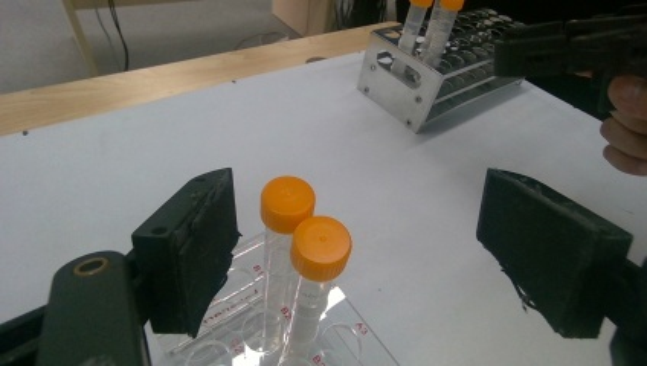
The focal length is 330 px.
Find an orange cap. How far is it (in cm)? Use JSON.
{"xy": [319, 253], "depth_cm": 10.9}
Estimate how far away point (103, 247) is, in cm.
22.5
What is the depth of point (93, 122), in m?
0.306
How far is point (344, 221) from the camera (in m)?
0.270
